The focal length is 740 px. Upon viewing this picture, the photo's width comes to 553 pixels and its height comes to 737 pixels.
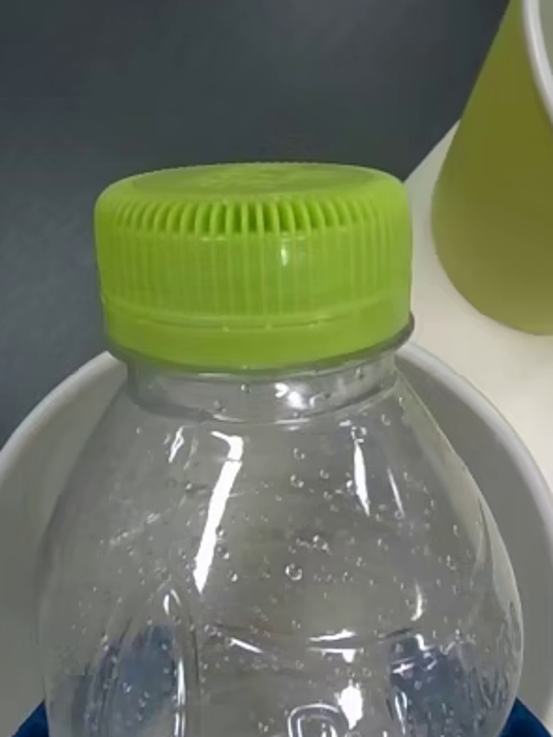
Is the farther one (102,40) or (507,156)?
(102,40)

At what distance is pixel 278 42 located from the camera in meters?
0.53

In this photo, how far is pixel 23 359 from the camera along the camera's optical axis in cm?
49.8

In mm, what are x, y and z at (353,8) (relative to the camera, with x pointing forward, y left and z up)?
(537, -54, 250)

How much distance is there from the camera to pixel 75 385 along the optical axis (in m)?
0.24

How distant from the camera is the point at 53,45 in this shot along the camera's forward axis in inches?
20.99

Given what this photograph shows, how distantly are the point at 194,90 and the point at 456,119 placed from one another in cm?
18.2

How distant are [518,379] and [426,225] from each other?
0.12 m

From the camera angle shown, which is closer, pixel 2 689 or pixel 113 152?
pixel 2 689

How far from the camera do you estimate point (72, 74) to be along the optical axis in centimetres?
53.0

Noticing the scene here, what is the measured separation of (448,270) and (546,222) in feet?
0.55

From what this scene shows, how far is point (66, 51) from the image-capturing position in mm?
532

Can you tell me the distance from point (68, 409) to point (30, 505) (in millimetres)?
41

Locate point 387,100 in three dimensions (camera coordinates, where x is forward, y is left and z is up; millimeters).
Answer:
(525, -76, 184)

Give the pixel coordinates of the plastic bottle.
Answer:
[280, 586]

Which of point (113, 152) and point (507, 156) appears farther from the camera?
point (113, 152)

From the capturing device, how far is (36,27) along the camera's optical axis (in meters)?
0.54

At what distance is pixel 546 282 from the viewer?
0.38 m
